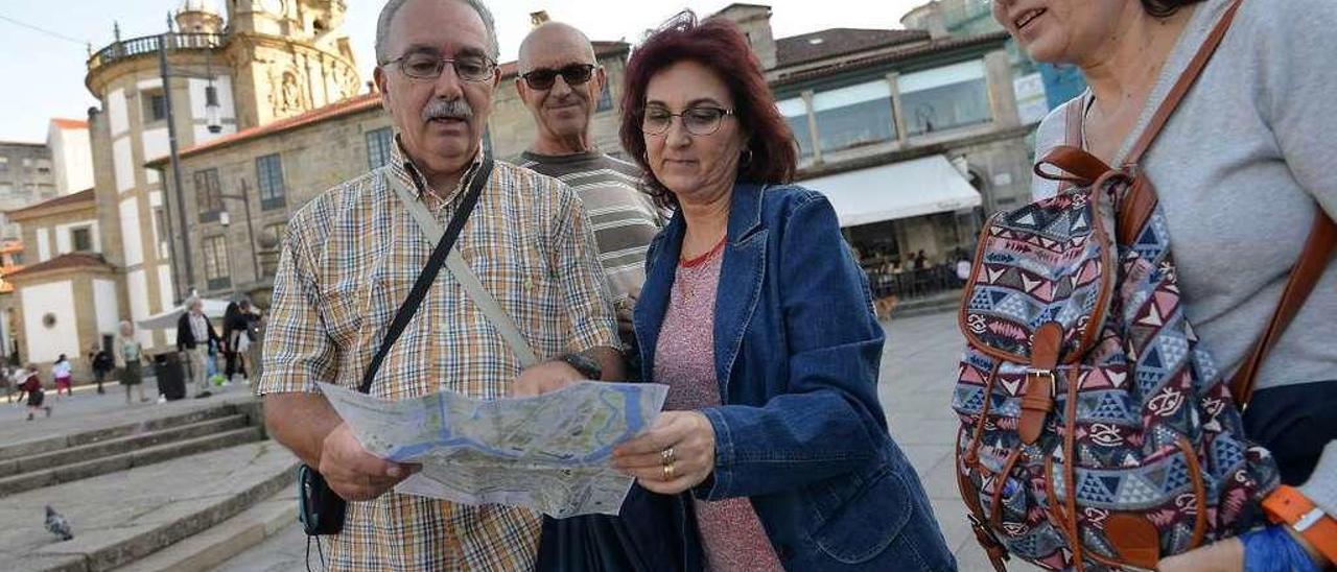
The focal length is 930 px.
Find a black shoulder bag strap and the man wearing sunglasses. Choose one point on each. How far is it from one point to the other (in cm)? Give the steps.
Black shoulder bag strap: at (308, 479), depth ≈ 127.7 cm
Man wearing sunglasses: at (579, 161), depth ≈ 200.8 cm
Gap across the image ≈ 61.5 cm
Depth gap = 200.8 - 127.7 = 73.1 cm
Total distance = sqrt(gap across the image^2 + depth gap^2) = sqrt(61.5^2 + 73.1^2) = 95.5 cm
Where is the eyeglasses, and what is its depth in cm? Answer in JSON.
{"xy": [438, 65], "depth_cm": 135.3}
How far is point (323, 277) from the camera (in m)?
1.330
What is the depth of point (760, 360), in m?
1.180
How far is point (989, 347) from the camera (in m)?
1.030
